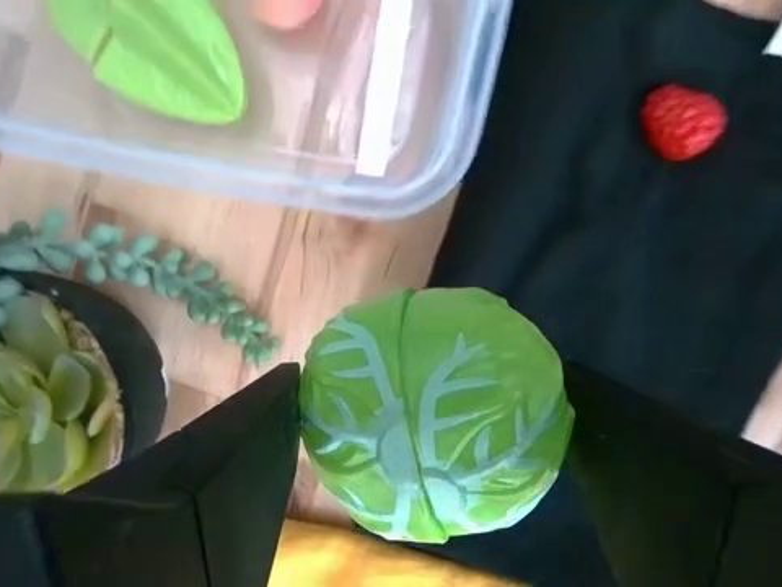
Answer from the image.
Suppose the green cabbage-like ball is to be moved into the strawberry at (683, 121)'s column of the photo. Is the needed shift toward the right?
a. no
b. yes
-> b
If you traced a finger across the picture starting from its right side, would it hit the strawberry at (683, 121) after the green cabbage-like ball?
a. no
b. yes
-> a
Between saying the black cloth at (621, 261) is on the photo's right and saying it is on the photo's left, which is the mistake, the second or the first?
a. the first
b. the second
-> b
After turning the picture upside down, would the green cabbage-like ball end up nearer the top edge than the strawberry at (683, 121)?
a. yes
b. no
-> a
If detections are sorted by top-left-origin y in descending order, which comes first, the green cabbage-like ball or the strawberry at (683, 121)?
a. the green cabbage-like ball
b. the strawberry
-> a
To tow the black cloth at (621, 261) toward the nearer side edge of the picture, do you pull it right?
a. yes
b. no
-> a
